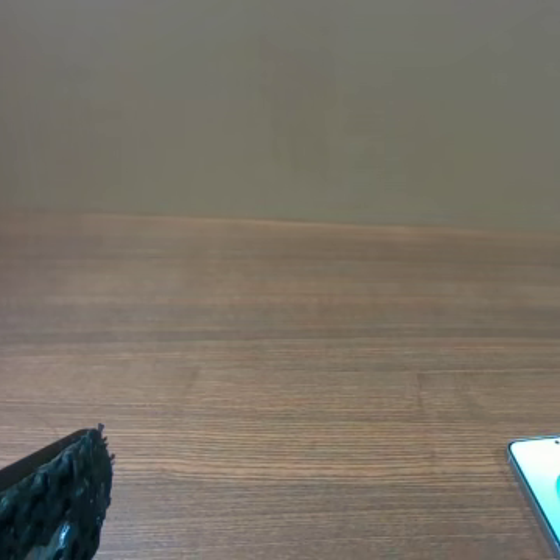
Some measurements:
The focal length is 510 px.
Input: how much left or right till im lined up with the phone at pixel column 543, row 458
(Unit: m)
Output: right: 0.117
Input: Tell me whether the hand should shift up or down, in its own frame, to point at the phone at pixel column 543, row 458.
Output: down
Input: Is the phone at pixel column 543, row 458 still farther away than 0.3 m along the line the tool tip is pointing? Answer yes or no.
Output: no
